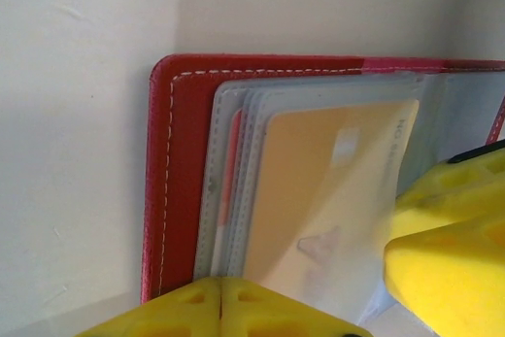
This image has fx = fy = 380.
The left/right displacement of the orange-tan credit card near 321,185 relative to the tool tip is 2.5 cm to the right.
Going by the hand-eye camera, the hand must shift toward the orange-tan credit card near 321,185 up.
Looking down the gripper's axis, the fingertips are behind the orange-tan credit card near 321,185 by 1.4 cm.
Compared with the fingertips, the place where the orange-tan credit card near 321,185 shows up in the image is higher.
